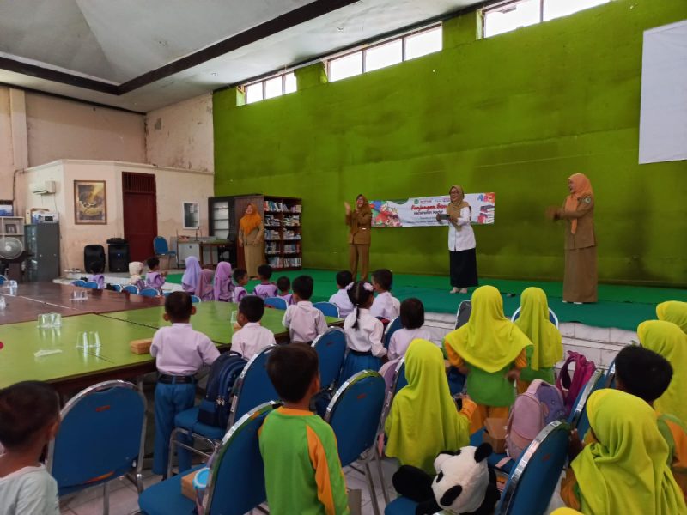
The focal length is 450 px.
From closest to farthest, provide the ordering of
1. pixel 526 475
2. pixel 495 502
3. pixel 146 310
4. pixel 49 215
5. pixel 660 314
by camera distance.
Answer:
1. pixel 526 475
2. pixel 495 502
3. pixel 660 314
4. pixel 146 310
5. pixel 49 215

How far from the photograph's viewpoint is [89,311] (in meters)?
3.93

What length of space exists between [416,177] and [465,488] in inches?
304

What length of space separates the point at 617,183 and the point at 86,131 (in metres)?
12.9

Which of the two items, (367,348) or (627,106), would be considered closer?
(367,348)

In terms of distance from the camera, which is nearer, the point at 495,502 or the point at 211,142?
the point at 495,502

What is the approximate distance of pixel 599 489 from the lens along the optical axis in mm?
1162

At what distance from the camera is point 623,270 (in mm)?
6684

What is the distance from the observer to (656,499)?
3.70ft

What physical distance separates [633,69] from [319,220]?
6305mm

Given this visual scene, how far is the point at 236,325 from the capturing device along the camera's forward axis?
3127 millimetres

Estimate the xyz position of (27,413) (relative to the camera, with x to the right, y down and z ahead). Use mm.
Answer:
(-819, 403, 1177)

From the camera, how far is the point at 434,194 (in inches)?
334

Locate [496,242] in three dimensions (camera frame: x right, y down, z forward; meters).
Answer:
(2.63, -0.26, 7.80)

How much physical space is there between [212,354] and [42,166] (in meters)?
10.9

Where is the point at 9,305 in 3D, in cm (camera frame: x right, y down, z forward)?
(-320, 46, 436)

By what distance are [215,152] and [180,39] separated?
327 centimetres

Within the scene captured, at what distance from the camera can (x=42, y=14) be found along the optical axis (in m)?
9.10

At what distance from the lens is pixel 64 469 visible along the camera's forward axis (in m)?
1.56

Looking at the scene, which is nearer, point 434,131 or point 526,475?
point 526,475

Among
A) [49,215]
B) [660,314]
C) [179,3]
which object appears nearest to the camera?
[660,314]

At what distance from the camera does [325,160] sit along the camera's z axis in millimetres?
10047

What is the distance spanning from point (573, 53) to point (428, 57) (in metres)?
2.51
